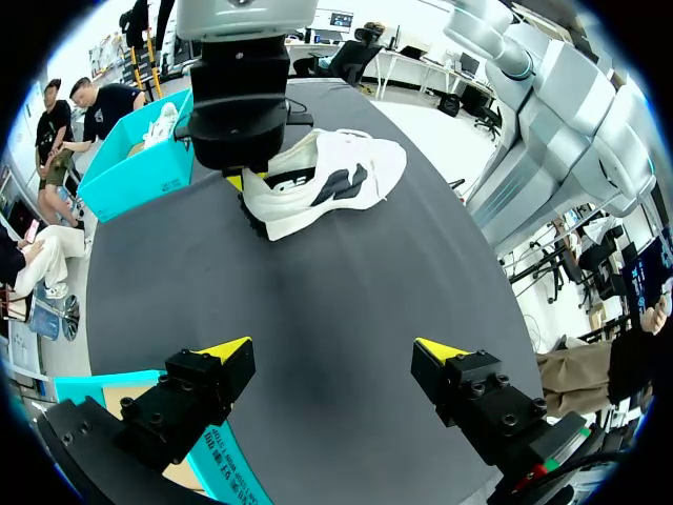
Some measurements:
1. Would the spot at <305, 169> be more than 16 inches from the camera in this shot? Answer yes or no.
No
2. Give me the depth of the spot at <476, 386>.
2.3 inches
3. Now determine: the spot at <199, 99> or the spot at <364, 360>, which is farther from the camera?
The spot at <364, 360>
